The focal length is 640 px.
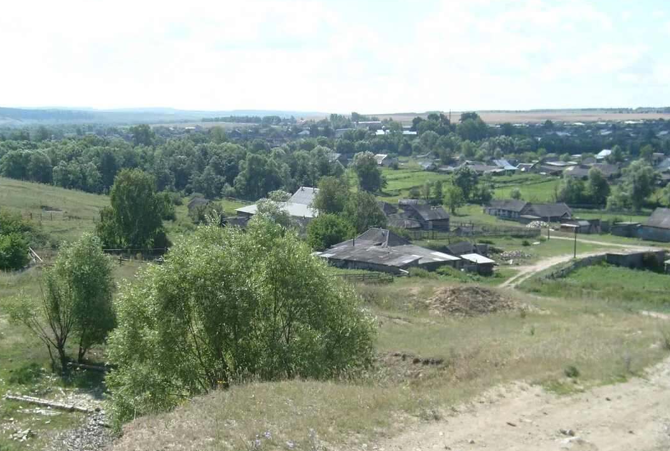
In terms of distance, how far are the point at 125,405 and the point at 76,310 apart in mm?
8229

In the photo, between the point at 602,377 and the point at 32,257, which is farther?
the point at 32,257

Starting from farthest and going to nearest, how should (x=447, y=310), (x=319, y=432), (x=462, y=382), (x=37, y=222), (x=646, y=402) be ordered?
(x=37, y=222) → (x=447, y=310) → (x=462, y=382) → (x=646, y=402) → (x=319, y=432)

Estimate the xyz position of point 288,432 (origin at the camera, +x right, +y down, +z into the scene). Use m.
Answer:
(-0.77, 3.45, 10.57)

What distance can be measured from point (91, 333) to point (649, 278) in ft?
111

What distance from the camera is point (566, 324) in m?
24.4

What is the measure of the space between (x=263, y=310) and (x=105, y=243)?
2941cm

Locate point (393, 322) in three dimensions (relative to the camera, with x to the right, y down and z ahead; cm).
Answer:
(255, 425, 2784)

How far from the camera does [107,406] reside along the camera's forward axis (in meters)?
15.5

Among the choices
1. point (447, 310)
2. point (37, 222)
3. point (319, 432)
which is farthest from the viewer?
point (37, 222)

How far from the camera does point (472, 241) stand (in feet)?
176

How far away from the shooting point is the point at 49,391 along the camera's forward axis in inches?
776

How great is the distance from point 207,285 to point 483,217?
2318 inches

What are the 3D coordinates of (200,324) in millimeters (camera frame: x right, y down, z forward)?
(-3253, 2380, 15364)

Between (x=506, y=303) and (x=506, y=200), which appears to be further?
(x=506, y=200)

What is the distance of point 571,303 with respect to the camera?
31664mm

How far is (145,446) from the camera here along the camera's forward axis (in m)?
10.4

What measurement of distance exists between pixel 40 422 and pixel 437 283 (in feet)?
72.4

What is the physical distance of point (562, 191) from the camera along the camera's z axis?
77.5 m

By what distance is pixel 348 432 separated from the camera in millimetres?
10836

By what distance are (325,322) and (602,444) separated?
7.92 m

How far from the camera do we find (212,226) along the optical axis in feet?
60.4

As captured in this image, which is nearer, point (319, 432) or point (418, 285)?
point (319, 432)
